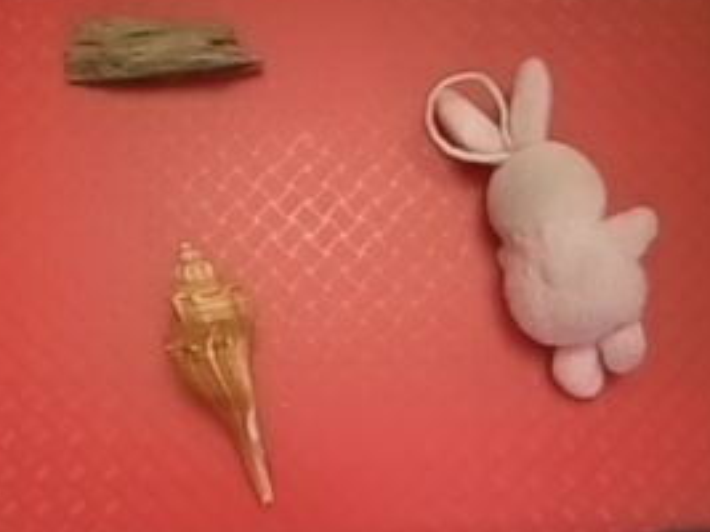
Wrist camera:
how far past the spot at (634, 280) is the spot at (708, 30), depth-wise
Use centimeters. Number only.
4.4

What's the depth to the spot at (33, 118)? Use centimeters. Number only.
27.5

Depth to the spot at (190, 17), please. Use centimeters. Number only.
28.5

